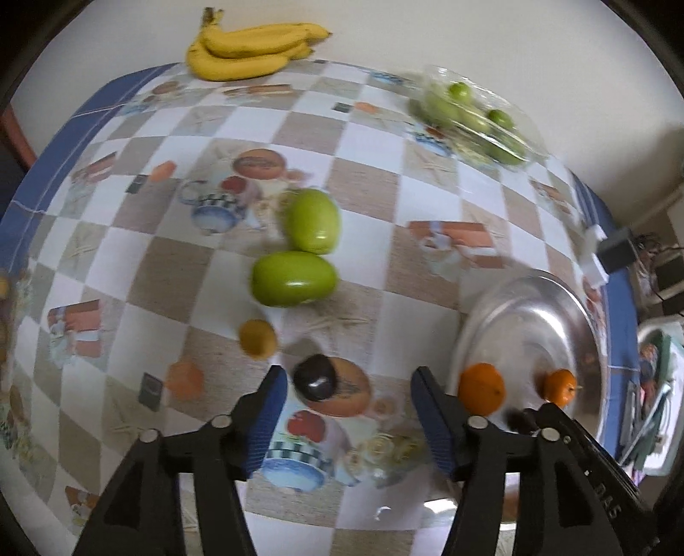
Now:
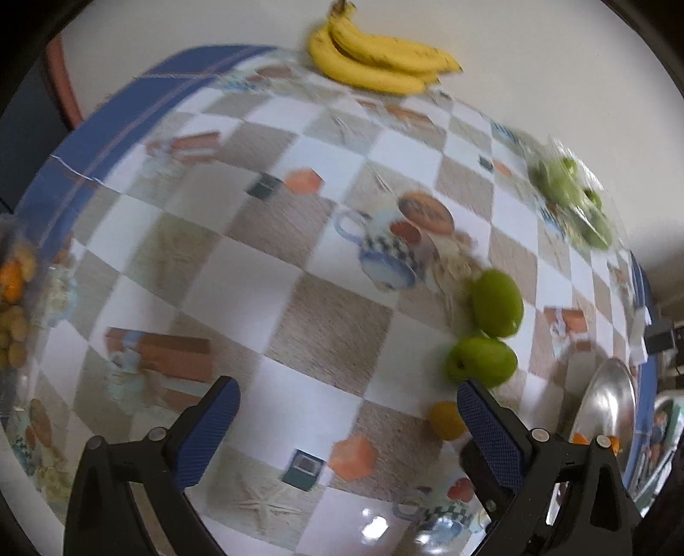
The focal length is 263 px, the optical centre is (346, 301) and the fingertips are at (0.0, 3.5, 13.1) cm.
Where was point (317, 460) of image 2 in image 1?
[158, 381]
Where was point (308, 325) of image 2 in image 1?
[153, 274]
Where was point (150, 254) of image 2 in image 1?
[71, 252]
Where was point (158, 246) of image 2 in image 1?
[75, 245]
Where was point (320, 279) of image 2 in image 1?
[164, 239]
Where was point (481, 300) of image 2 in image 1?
[291, 221]
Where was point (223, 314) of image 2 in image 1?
[106, 280]
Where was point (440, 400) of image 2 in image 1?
[248, 319]
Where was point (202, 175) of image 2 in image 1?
[102, 188]
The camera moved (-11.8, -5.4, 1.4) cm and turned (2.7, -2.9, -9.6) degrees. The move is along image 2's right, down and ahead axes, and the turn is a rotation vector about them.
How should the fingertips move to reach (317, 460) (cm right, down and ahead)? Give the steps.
Match in image 1: (158, 381)
Lens distortion: too large to triangulate
Depth: about 13.8 cm
Right of the camera: about -1.7 cm
Down from the camera: about 9.7 cm
Offset = (right, down, depth) - fingertips = (-1.7, 9.7, 13.8) - (0.0, 3.5, 13.1) = (-1.7, 6.2, 0.7) cm
Between the fingers? no
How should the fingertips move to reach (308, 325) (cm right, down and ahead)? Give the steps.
Match in image 1: (153, 274)
Lens distortion: too large to triangulate
Depth: about 16.3 cm
Right of the camera = (x - centre x) * depth / focal length = (308 - 346) * 16.3 / 263 = -2.4 cm
Down from the camera = (y - centre y) * depth / focal length = (325 - 301) * 16.3 / 263 = 1.5 cm
Offset = (right, down, depth) - fingertips = (-2.4, 1.5, 16.3) - (0.0, 3.5, 13.1) = (-2.4, -2.0, 3.2) cm
Between the fingers? no
